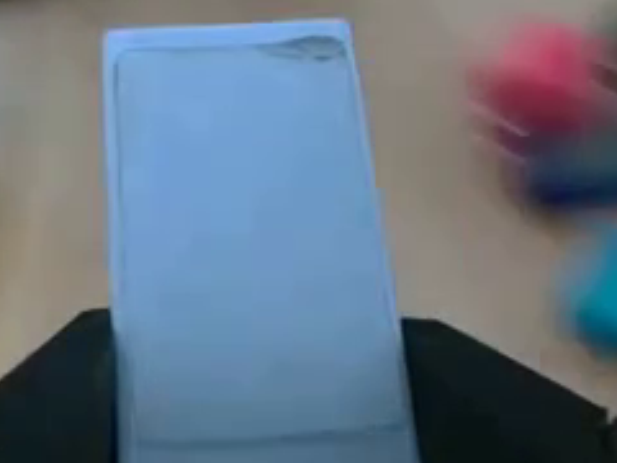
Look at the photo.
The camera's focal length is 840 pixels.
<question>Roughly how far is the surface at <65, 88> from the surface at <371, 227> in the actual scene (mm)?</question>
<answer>Approximately 421 millimetres</answer>
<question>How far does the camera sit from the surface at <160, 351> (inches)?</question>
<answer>Approximately 3.8 inches</answer>
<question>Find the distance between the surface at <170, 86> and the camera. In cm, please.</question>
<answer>Approximately 10.9 centimetres</answer>
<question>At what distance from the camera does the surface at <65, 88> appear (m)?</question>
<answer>Approximately 0.489 metres</answer>
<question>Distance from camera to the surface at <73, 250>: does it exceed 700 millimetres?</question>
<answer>No</answer>
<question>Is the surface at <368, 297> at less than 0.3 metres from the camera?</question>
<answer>Yes</answer>
